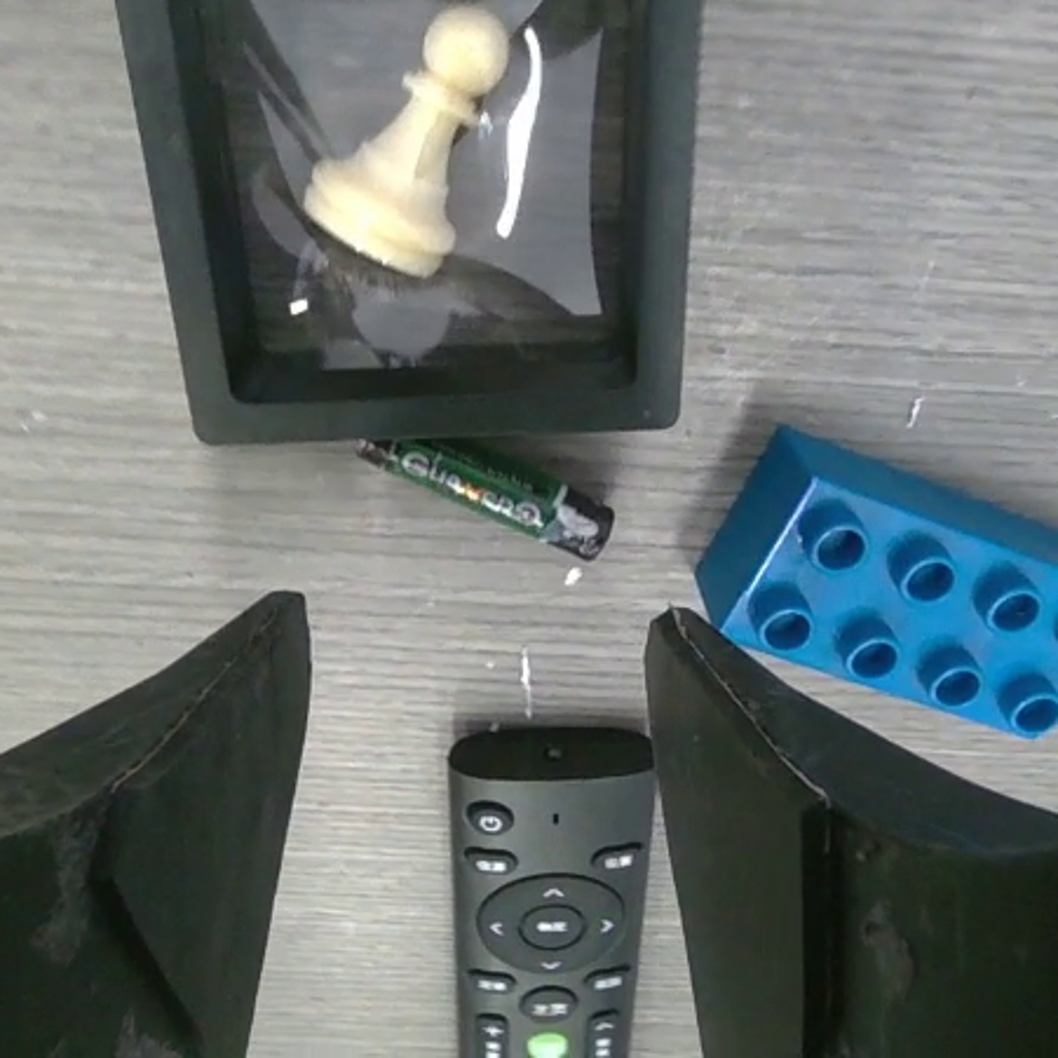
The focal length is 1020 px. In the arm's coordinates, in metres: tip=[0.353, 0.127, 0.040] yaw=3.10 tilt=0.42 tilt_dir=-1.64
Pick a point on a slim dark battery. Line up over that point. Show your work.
Slim dark battery: at (458, 470)
Spot straight below the gripper: (477, 522)
Offset right in the picture ≈ -0.003 m
Offset up in the picture ≈ 0.015 m
Picture right, in the arm's axes = (cos(yaw), sin(yaw)) = (cos(3.10), sin(3.10)) = (-0.999, 0.042)
Picture up, in the arm's axes = (-sin(yaw), cos(yaw)) = (-0.042, -0.999)
Move = offset right × picture right + offset up × picture up = -0.003 × (-0.999, 0.042) + 0.015 × (-0.042, -0.999) = (0.002, -0.015) m
Target = tip + move = (0.353, 0.127) + (0.002, -0.015) = (0.355, 0.112) m
Distance to move = √(0.002² + (-0.015)²) = 0.015 m
Already lined up (within 0.02 m)? 0.015 < 0.02, so yes
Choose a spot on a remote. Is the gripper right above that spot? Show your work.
Remote: at (550, 782)
Spot straight below the gripper: (477, 522)
Offset right in the picture ≈ 0.013 m
Offset up in the picture ≈ -0.048 m
Picture right, in the arm's axes = (cos(yaw), sin(yaw)) = (cos(3.10), sin(3.10)) = (-0.999, 0.042)
Picture up, in the arm's axes = (-sin(yaw), cos(yaw)) = (-0.042, -0.999)
Move = offset right × picture right + offset up × picture up = 0.013 × (-0.999, 0.042) + (-0.048) × (-0.042, -0.999) = (-0.011, 0.048) m
Target = tip + move = (0.353, 0.127) + (-0.011, 0.048) = (0.342, 0.175) m
Distance to move = √((-0.011)² + 0.048²) = 0.049 m
Lined up (within 0.02 m)? 0.049 ≥ 0.02, so no
